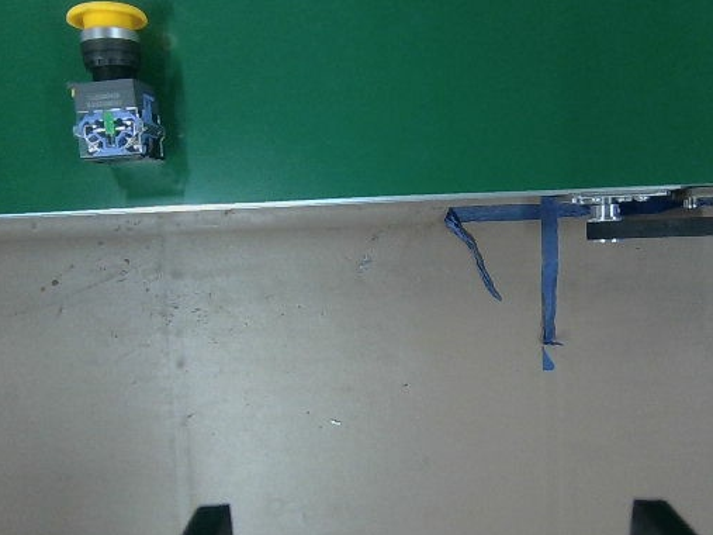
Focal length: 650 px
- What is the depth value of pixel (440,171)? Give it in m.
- 0.343 meters
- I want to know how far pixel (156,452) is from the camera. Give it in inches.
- 17.8 inches
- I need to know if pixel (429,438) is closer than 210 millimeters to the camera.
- nope
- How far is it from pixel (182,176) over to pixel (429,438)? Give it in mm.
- 227 millimeters
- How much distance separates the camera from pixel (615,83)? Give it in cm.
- 33.2 centimeters
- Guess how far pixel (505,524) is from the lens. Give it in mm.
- 426 millimeters
